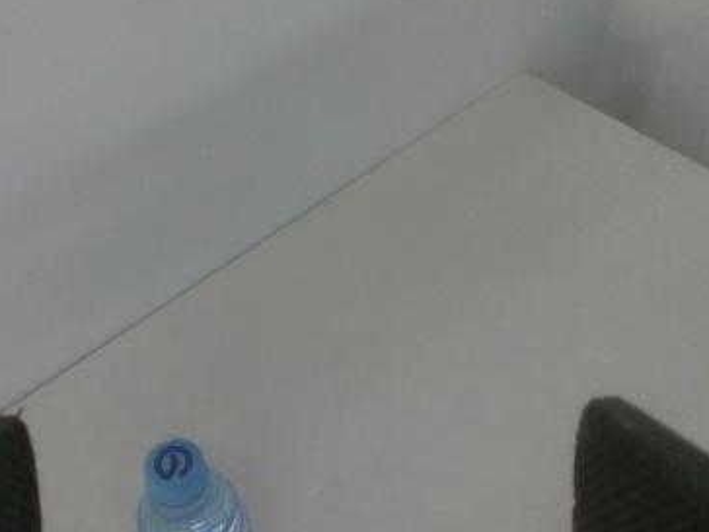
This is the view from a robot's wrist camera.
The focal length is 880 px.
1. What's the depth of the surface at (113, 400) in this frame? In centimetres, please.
Roughly 69.4 centimetres.
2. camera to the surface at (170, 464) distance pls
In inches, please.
Roughly 17.6 inches.
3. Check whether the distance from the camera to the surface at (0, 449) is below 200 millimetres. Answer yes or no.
Yes.
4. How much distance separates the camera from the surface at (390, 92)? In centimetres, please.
Roughly 78.0 centimetres.
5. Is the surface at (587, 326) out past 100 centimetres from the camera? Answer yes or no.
No.
